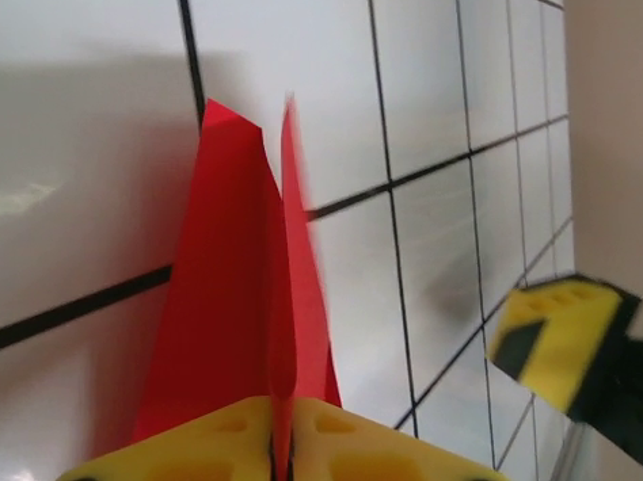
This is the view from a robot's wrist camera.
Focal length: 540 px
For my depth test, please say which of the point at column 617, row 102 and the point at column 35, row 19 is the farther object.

the point at column 617, row 102

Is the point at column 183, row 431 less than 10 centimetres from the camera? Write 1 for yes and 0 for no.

1

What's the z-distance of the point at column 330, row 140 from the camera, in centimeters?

18.4 centimetres

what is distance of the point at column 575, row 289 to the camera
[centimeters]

23.5 centimetres

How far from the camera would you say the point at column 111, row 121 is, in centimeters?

11.1 centimetres

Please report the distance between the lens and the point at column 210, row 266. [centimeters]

12.8 centimetres

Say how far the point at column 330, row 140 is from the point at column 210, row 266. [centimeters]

7.5 centimetres

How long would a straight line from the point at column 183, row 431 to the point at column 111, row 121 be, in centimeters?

6.9 centimetres

